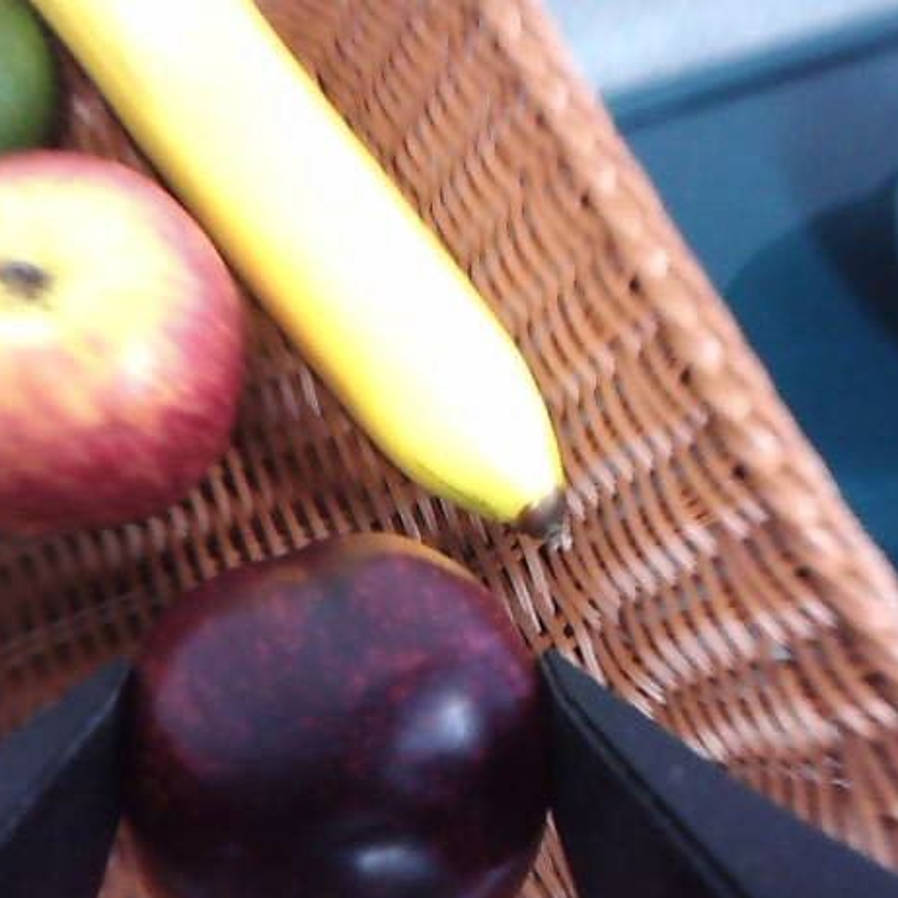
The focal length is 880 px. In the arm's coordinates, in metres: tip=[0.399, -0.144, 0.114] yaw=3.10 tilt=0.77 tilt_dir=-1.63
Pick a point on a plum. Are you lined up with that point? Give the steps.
Plum: at (341, 731)
Going straight down, the gripper lands at: (344, 681)
Gap right in the picture ≈ -0.001 m
Gap up in the picture ≈ -0.009 m
Picture right, in the arm's axes = (cos(yaw), sin(yaw)) = (cos(3.10), sin(3.10)) = (-0.999, 0.042)
Picture up, in the arm's axes = (-sin(yaw), cos(yaw)) = (-0.042, -0.999)
Move = gap right × picture right + gap up × picture up = -0.001 × (-0.999, 0.042) + (-0.009) × (-0.042, -0.999) = (0.001, 0.009) m
Goal = tip + move = (0.399, -0.144) + (0.001, 0.009) = (0.400, -0.135) m
Distance to move = √(0.001² + 0.009²) = 0.009 m
Lined up (within 0.02 m)? 0.009 < 0.02, so yes
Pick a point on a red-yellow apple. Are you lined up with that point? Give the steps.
Red-yellow apple: at (41, 332)
Going straight down, the gripper lands at: (344, 681)
Gap right in the picture ≈ -0.048 m
Gap up in the picture ≈ 0.057 m
Picture right, in the arm's axes = (cos(yaw), sin(yaw)) = (cos(3.10), sin(3.10)) = (-0.999, 0.042)
Picture up, in the arm's axes = (-sin(yaw), cos(yaw)) = (-0.042, -0.999)
Move = gap right × picture right + gap up × picture up = -0.048 × (-0.999, 0.042) + 0.057 × (-0.042, -0.999) = (0.046, -0.059) m
Goal = tip + move = (0.399, -0.144) + (0.046, -0.059) = (0.445, -0.203) m
Distance to move = √(0.046² + (-0.059)²) = 0.075 m
Lined up (within 0.02 m)? 0.075 ≥ 0.02, so no
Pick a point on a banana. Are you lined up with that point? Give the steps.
Banana: at (324, 273)
Going straight down, the gripper lands at: (344, 681)
Gap right in the picture ≈ -0.003 m
Gap up in the picture ≈ 0.088 m
Picture right, in the arm's axes = (cos(yaw), sin(yaw)) = (cos(3.10), sin(3.10)) = (-0.999, 0.042)
Picture up, in the arm's axes = (-sin(yaw), cos(yaw)) = (-0.042, -0.999)
Move = gap right × picture right + gap up × picture up = -0.003 × (-0.999, 0.042) + 0.088 × (-0.042, -0.999) = (-0.001, -0.088) m
Goal = tip + move = (0.399, -0.144) + (-0.001, -0.088) = (0.398, -0.232) m
Distance to move = √((-0.001)² + (-0.088)²) = 0.088 m
Lined up (within 0.02 m)? 0.088 ≥ 0.02, so no
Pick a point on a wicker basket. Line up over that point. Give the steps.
Wicker basket: at (674, 489)
Going straight down, the gripper lands at: (344, 681)
Gap right in the picture ≈ 0.066 m
Gap up in the picture ≈ 0.043 m
Picture right, in the arm's axes = (cos(yaw), sin(yaw)) = (cos(3.10), sin(3.10)) = (-0.999, 0.042)
Picture up, in the arm's axes = (-sin(yaw), cos(yaw)) = (-0.042, -0.999)
Move = gap right × picture right + gap up × picture up = 0.066 × (-0.999, 0.042) + 0.043 × (-0.042, -0.999) = (-0.068, -0.040) m
Goal = tip + move = (0.399, -0.144) + (-0.068, -0.040) = (0.331, -0.184) m
Distance to move = √((-0.068)² + (-0.040)²) = 0.079 m
Lined up already (within 0.02 m)? 0.079 ≥ 0.02, so no
